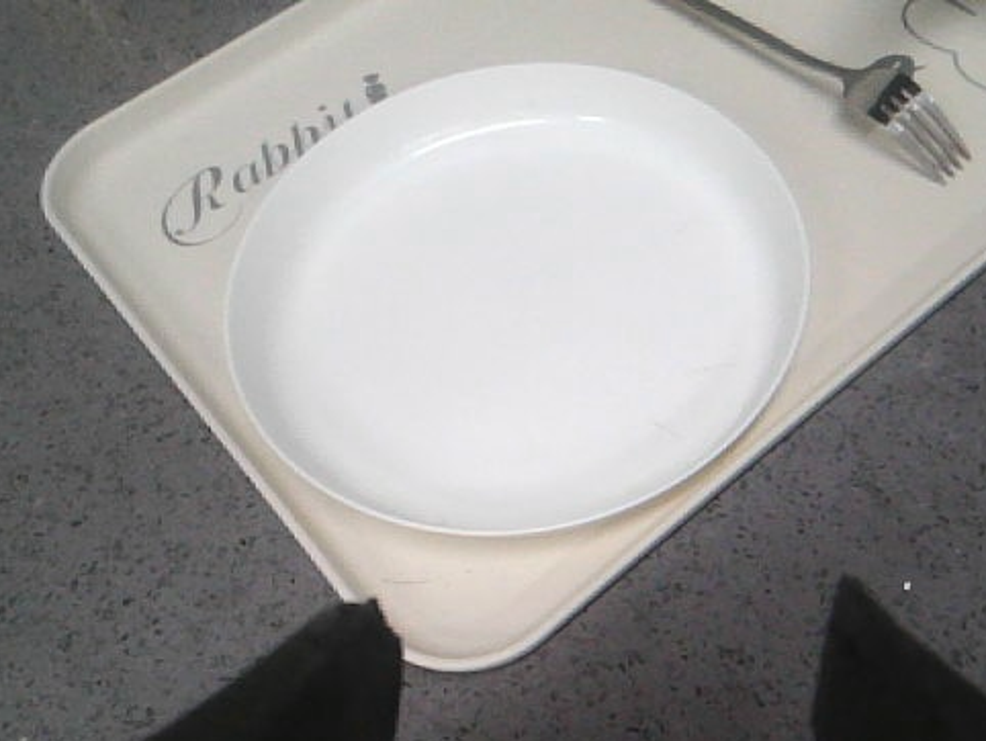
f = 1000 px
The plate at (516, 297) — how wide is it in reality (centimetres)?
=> The plate at (516, 297): about 18.4 centimetres.
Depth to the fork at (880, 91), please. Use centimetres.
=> That's 35.2 centimetres.
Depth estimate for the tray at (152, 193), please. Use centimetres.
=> 37.5 centimetres.
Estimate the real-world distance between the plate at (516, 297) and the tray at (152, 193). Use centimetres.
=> 15.1 centimetres or so.
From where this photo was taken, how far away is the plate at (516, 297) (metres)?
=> The plate at (516, 297) sits about 0.334 metres away.
